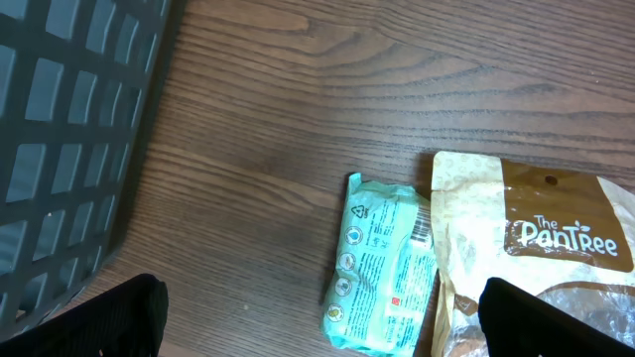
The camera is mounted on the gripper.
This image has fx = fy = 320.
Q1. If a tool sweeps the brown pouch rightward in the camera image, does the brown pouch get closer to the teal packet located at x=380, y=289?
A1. no

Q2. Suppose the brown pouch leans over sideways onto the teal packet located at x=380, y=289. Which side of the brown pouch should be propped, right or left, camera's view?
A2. left

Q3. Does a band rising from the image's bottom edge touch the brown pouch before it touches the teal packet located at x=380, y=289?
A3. no

